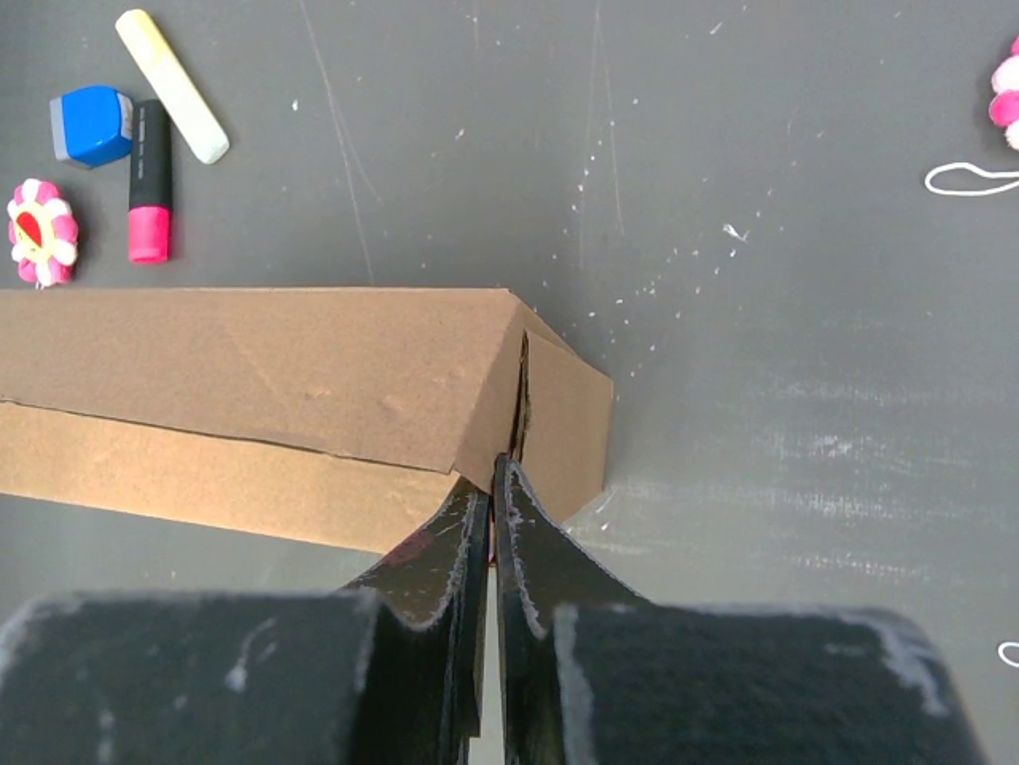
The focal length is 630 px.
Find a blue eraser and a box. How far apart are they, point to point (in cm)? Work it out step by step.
Blue eraser: at (89, 118), depth ≈ 40.2 cm
Box: at (312, 415), depth ≈ 14.9 cm
Offset in the image plane ≈ 29.0 cm
Depth offset = 40.2 − 14.9 = 25.3 cm
Straight-line distance = √(offset in the image plane² + depth offset²) = √(29.0² + 25.3²) = 38.5 cm
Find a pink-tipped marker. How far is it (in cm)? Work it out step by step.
Location: (150, 200)
Edges: (150, 101), (150, 263)
Size in pixels = 263 − 101 = 162 px
Real size ≈ 10.7 cm
Depth = focal length × real size ÷ size in pixels = 630 × 10.7 ÷ 162 = 41.6 cm
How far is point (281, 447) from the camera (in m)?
0.159
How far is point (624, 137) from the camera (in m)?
0.329
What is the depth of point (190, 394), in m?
0.166
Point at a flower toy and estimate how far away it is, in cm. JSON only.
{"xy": [40, 230], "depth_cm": 41.0}
